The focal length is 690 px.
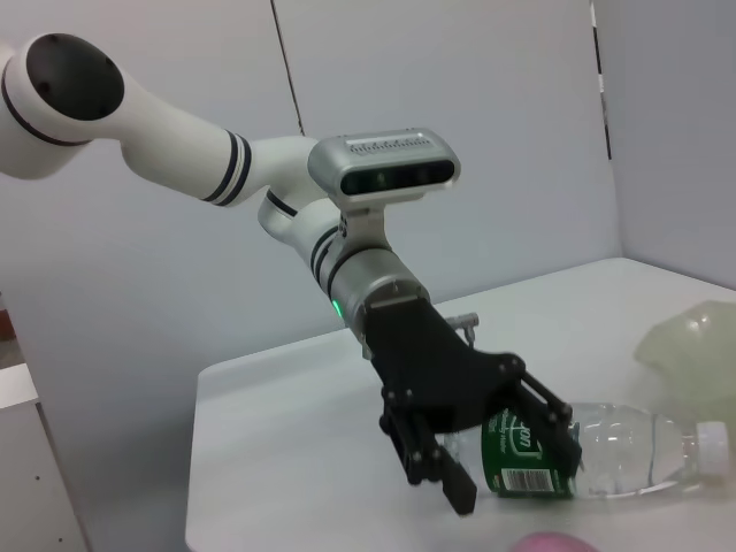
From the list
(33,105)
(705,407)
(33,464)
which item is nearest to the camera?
(33,105)

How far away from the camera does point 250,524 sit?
51.7 centimetres

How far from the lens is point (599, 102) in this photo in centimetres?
93.2

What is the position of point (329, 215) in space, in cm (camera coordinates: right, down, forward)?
(-3.6, -4.9, 54.5)

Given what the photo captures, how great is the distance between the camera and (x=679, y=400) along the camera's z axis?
21.70 inches

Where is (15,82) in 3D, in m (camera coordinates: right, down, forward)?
(-0.223, -0.121, 0.435)

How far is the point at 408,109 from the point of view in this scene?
88.8 cm

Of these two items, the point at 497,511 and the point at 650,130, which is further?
the point at 650,130

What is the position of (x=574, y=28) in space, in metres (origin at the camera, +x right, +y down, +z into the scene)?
(0.255, -0.321, 0.903)

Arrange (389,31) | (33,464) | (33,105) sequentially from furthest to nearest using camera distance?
(33,464) > (389,31) > (33,105)

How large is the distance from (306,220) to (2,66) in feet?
0.757

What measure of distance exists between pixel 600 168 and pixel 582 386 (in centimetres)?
43.3

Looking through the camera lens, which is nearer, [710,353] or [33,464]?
[710,353]

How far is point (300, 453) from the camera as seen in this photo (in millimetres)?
609

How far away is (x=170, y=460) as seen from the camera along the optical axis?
0.923m

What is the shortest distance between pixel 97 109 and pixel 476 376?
0.973 ft

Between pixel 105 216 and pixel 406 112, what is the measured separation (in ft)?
1.282

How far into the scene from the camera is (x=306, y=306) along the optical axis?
913mm

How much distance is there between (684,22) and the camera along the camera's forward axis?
736 millimetres

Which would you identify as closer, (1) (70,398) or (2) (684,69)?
(2) (684,69)

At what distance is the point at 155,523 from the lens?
939mm

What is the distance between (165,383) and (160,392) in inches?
0.54

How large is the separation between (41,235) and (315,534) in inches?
21.20
